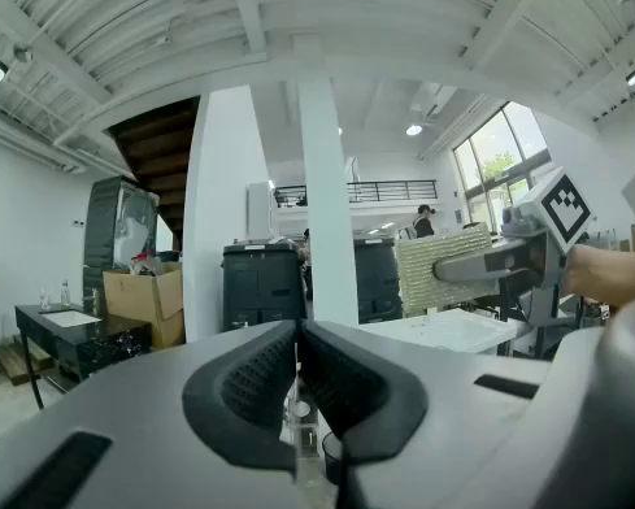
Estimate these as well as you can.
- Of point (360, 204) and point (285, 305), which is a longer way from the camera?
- point (360, 204)
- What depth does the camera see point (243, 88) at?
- 2.14 m
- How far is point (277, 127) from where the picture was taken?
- 4.46 m
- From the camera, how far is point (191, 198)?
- 1.21 m
